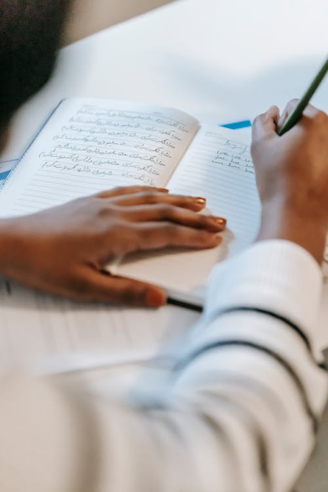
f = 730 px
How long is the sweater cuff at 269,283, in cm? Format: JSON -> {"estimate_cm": 10}
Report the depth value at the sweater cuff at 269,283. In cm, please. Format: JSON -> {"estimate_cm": 61}
